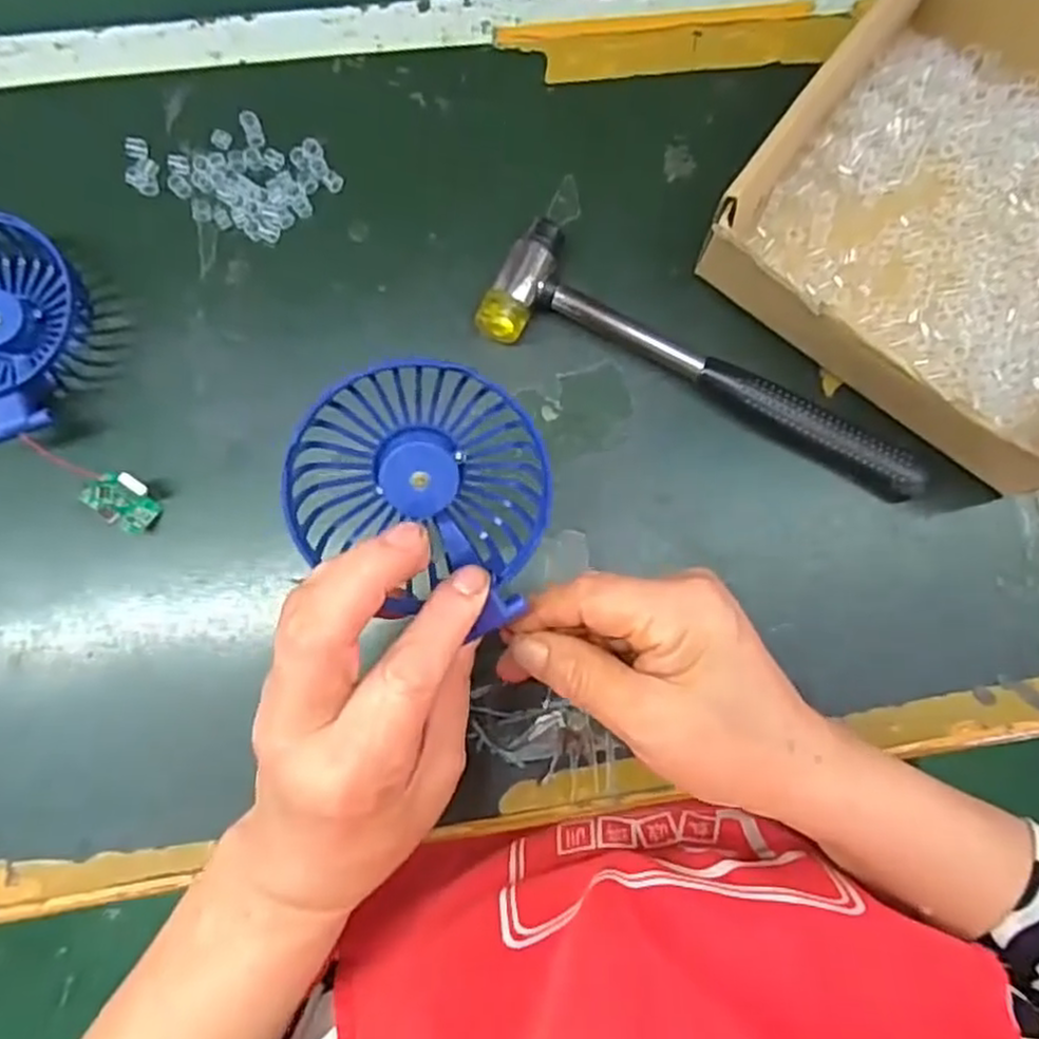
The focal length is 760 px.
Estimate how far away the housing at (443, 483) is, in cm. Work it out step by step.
Edge pixels: (468, 368), (470, 640)
True size ~ 9.8 cm
Size in pixels = sqrt((470 - 468)**2 + (640 - 368)**2) = 272 px
Distance = focal length * true size / size in pixels = 760 * 9.8 / 272 = 27.4 cm
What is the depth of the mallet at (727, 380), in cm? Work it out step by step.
Edge pixels: (511, 249), (900, 502)
True size ~ 23.4 cm
Size in pixels = sqrt((900 - 511)**2 + (502 - 249)**2) = 464 px
Distance = focal length * true size / size in pixels = 760 * 23.4 / 464 = 38.3 cm
